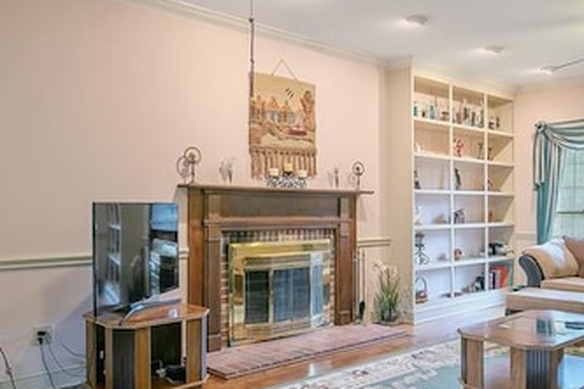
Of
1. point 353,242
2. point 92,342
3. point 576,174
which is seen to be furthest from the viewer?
point 576,174

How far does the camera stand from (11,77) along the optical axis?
11.7ft

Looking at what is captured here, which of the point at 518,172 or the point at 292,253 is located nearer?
the point at 292,253

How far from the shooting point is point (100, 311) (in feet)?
11.0

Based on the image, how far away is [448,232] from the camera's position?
660 centimetres

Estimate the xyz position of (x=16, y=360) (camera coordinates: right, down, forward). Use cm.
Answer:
(-173, 104, 343)

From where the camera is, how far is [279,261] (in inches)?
190

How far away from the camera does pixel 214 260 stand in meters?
4.44

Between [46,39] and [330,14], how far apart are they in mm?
2137

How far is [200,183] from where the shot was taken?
4449mm

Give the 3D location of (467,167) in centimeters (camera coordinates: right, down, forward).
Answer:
(217, -32, 708)

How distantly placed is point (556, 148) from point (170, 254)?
200 inches

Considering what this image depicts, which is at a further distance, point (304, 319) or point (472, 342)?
point (304, 319)

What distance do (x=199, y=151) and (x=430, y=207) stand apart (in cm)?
311

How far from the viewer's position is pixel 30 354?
11.5 ft

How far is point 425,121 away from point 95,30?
359 centimetres

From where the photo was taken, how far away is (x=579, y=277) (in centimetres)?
574

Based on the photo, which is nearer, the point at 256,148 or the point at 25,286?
the point at 25,286

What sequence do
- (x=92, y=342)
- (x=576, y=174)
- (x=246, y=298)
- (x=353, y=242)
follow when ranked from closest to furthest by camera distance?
1. (x=92, y=342)
2. (x=246, y=298)
3. (x=353, y=242)
4. (x=576, y=174)

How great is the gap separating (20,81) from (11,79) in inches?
2.0

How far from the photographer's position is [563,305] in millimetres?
4799

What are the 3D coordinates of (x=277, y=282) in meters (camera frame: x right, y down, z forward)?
(-0.12, 0.78, 4.84)

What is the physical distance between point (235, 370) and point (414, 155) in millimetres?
3117
